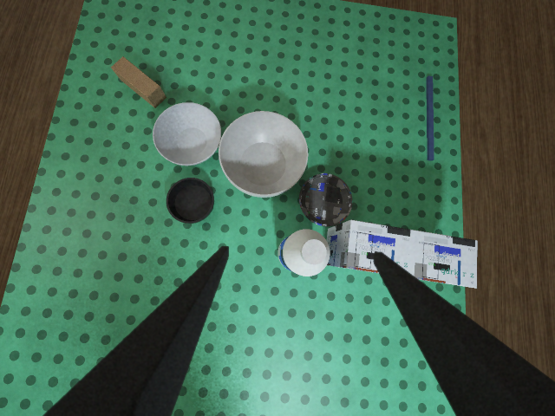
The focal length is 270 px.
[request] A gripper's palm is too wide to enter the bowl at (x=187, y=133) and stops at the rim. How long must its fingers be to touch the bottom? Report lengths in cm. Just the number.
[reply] 3.4
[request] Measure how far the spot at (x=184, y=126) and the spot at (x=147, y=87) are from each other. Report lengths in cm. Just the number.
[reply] 8.7
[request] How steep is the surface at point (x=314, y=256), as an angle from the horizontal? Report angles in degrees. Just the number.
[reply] 0
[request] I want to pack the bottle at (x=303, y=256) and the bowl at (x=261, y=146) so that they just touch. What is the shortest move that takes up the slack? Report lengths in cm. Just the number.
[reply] 6.9
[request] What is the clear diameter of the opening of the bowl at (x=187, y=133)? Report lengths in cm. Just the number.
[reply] 11.4
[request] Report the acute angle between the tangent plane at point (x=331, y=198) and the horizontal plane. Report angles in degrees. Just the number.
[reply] 0
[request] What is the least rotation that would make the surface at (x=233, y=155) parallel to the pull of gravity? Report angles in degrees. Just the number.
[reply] 45
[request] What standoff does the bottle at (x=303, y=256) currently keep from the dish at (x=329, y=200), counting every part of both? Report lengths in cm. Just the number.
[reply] 2.8
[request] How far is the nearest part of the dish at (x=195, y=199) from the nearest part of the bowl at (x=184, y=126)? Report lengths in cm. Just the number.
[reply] 2.0
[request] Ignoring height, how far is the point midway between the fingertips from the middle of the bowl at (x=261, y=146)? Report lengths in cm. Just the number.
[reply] 16.8
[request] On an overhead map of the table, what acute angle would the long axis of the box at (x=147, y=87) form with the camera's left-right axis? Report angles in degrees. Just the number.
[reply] 39
